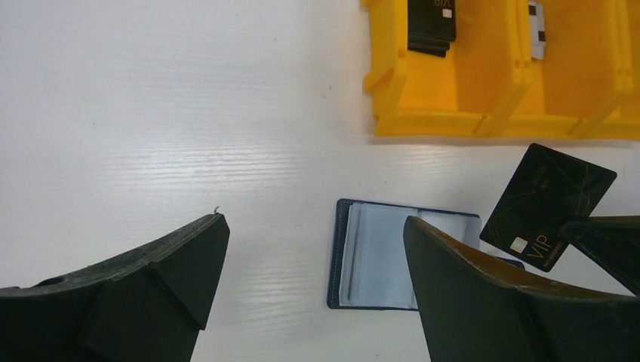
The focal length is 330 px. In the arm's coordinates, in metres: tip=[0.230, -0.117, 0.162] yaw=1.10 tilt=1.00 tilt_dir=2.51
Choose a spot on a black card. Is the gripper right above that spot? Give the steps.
Black card: at (558, 185)
Spot straight below the gripper: (279, 218)
Offset right in the image ≈ 0.184 m
Offset up in the image ≈ 0.025 m
Image right, in the arm's axes = (cos(yaw), sin(yaw)) = (cos(1.10), sin(1.10)) = (0.454, 0.891)
Image up, in the arm's axes = (-sin(yaw), cos(yaw)) = (-0.891, 0.454)
Move = offset right · image right + offset up · image up = 0.184 · (0.454, 0.891) + 0.025 · (-0.891, 0.454) = (0.061, 0.175) m
New position = tip + move = (0.230, -0.117) + (0.061, 0.175) = (0.291, 0.058) m
Distance to move = √(0.061² + 0.175²) = 0.185 m
Lined up (within 0.02 m)? 0.185 ≥ 0.02, so no
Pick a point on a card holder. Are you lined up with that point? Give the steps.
Card holder: at (370, 278)
Spot straight below the gripper: (279, 218)
Offset right in the image ≈ 0.089 m
Offset up in the image ≈ -0.058 m
Image right, in the arm's axes = (cos(yaw), sin(yaw)) = (cos(1.10), sin(1.10)) = (0.454, 0.891)
Image up, in the arm's axes = (-sin(yaw), cos(yaw)) = (-0.891, 0.454)
Move = offset right · image right + offset up · image up = 0.089 · (0.454, 0.891) + (-0.058) · (-0.891, 0.454) = (0.092, 0.053) m
New position = tip + move = (0.230, -0.117) + (0.092, 0.053) = (0.322, -0.064) m
Distance to move = √(0.092² + 0.053²) = 0.106 m
Lined up (within 0.02 m)? 0.106 ≥ 0.02, so no
